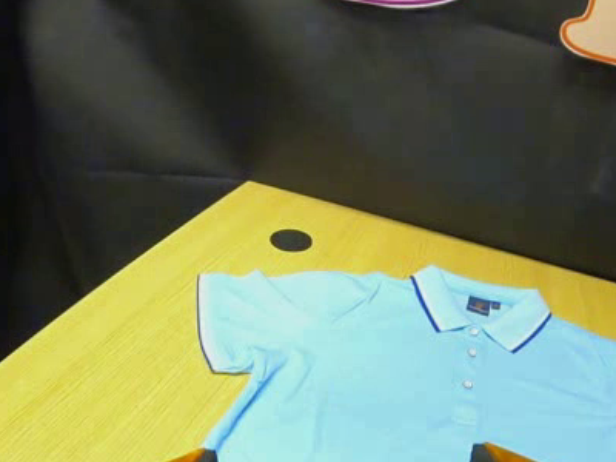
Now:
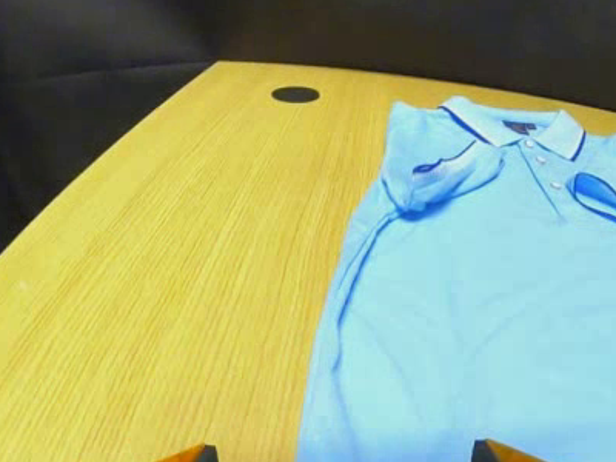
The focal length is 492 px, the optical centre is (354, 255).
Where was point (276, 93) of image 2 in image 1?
[275, 235]
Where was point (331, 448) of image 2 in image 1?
out of view
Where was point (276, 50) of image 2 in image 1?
[298, 180]
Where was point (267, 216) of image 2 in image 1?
[198, 371]
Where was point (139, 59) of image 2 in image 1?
[179, 168]
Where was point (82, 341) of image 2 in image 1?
[44, 435]
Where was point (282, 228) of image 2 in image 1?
[204, 384]
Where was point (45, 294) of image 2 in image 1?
[32, 395]
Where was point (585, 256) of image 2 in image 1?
[443, 456]
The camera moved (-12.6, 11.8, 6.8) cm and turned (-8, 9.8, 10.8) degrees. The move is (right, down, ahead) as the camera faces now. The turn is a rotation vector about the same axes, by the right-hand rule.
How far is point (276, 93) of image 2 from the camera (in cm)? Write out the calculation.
Match in image 1: (275, 235)
Lens distortion: too large to triangulate
Depth by eye ≈ 49.9 cm
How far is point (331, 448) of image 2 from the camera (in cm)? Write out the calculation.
Match in image 1: out of view, so can't triangulate
Depth by eye ≈ 19.4 cm
